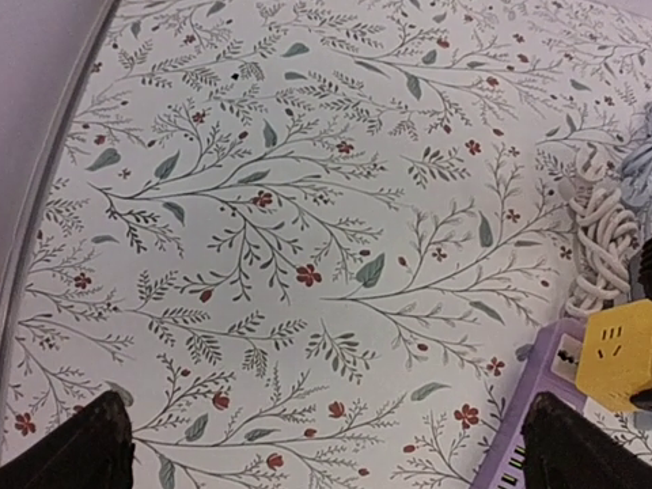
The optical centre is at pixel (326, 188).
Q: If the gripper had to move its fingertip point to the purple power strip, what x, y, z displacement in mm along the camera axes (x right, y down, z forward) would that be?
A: (115, 150, 160)
